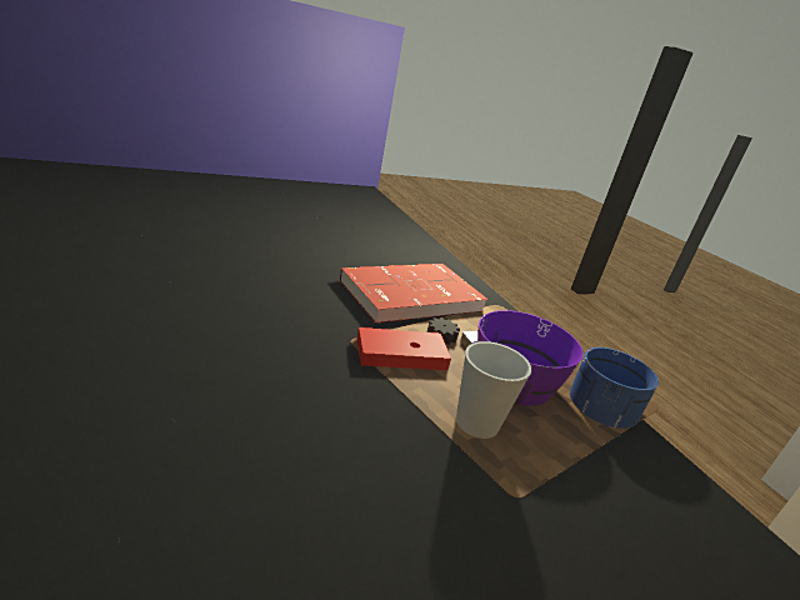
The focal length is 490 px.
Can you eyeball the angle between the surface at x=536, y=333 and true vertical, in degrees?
12
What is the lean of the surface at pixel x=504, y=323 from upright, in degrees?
11
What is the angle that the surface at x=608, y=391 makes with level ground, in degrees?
90
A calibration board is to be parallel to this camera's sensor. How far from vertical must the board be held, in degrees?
26
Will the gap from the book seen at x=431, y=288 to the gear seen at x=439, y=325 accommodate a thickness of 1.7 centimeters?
Yes.
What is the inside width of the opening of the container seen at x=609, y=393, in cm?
9.6
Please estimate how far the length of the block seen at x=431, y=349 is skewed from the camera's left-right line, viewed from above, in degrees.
10
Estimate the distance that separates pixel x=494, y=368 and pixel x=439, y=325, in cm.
18.5
